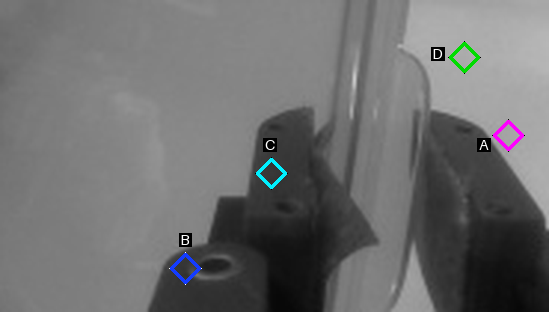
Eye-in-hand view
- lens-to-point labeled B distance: 2.8 inches
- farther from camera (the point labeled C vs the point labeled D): the point labeled D
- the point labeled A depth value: 6.2 inches
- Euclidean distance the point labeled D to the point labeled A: 1.1 inches
